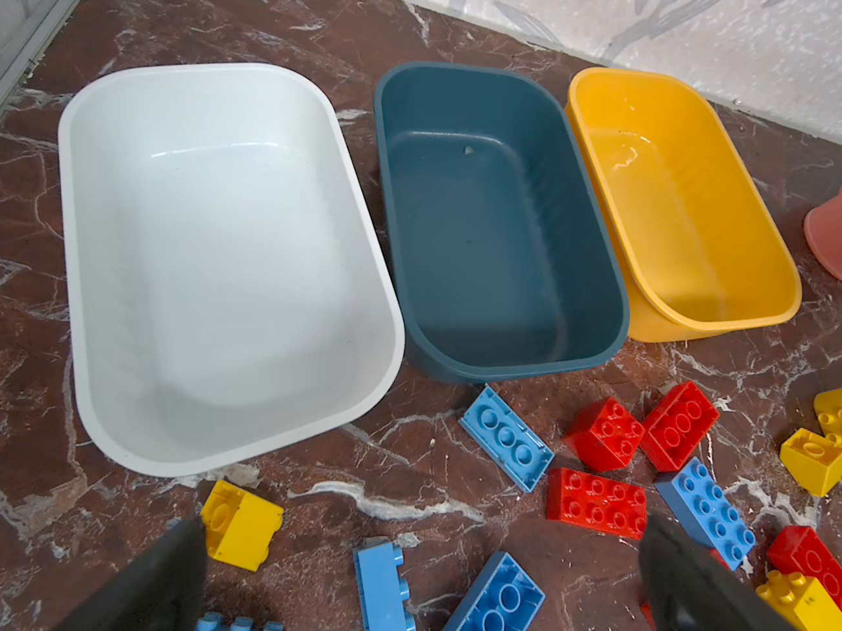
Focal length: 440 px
[request] Which side should I shove the white tub @ (236, 322) from, right or left, so it slides out of the frame across the closer side edge?
[reply] right
[request] Sliding the camera sideways to centre the yellow lego @ (240, 519), which way should it move, right or left?
[reply] left
